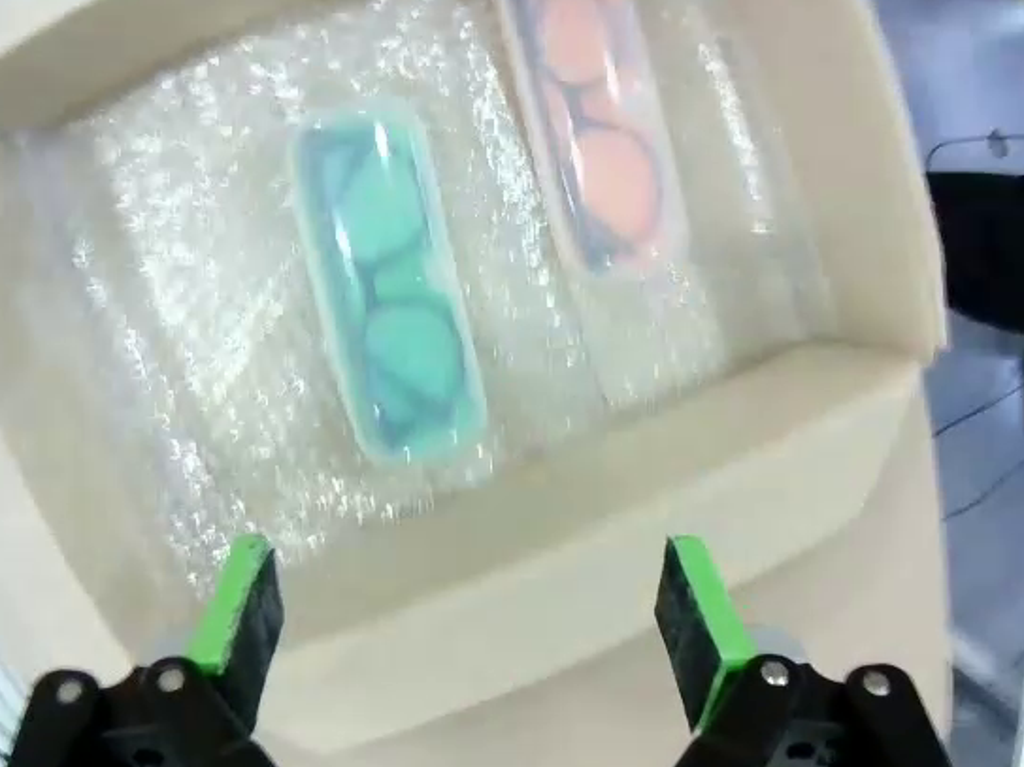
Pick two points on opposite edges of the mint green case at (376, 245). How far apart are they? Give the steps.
True span ~ 16.3 cm
Edge pixels: (347, 112), (425, 459)
Apparent span = sqrt((425 - 347)**2 + (459 - 112)**2) = 356 px
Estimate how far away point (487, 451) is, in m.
0.325
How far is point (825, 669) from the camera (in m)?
0.420
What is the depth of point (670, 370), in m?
0.333
